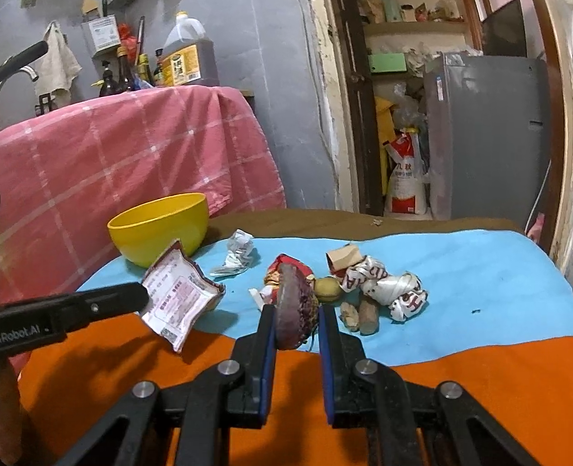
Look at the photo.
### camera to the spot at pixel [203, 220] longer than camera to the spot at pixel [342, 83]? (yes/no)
no

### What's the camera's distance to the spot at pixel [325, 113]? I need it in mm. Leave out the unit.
684

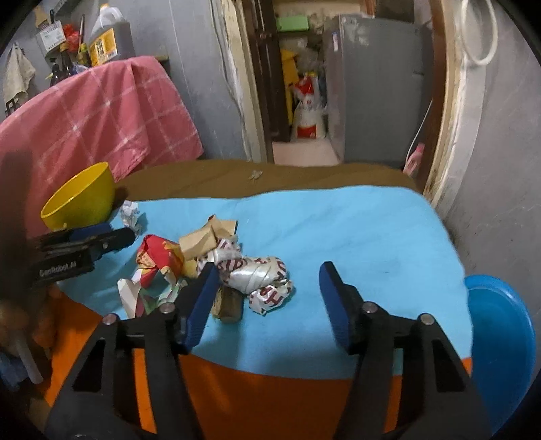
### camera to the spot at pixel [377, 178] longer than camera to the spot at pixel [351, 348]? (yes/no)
yes

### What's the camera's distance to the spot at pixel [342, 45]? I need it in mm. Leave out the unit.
623

